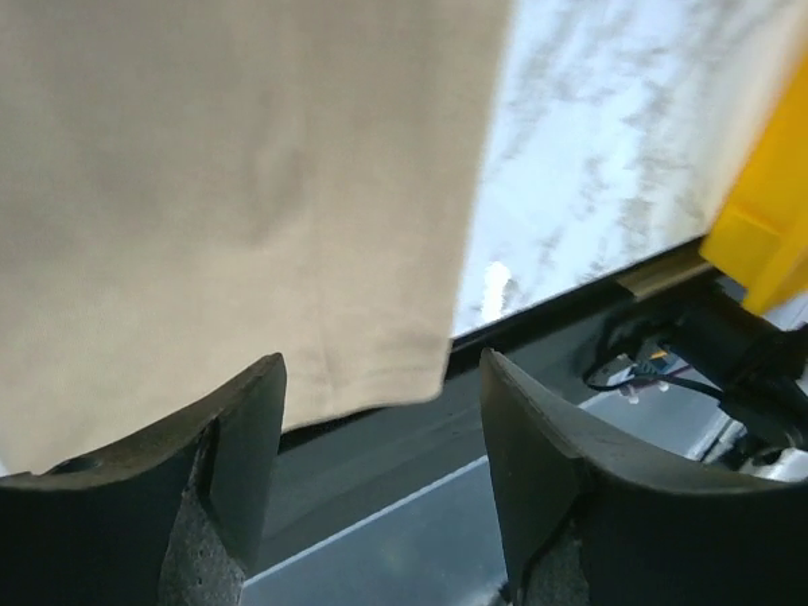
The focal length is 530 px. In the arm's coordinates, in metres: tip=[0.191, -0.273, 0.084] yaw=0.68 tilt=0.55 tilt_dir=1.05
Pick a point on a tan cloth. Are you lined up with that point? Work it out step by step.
Tan cloth: at (210, 171)
Going straight down, the gripper lands at: (279, 239)
Error right in the image ≈ -0.019 m
Error up in the image ≈ 0.034 m
Image right, in the arm's axes = (cos(yaw), sin(yaw)) = (cos(0.68), sin(0.68)) = (0.778, 0.629)
Image up, in the arm's axes = (-sin(yaw), cos(yaw)) = (-0.629, 0.778)
Move = error right * image right + error up * image up = -0.019 * (0.778, 0.629) + 0.034 * (-0.629, 0.778) = (-0.036, 0.015) m
Target = tip + move = (0.191, -0.273) + (-0.036, 0.015) = (0.155, -0.258) m
Length of the move = sqrt((-0.036)^2 + 0.015^2) = 0.039 m
Lined up (within 0.02 m)? 0.039 >= 0.02, so no
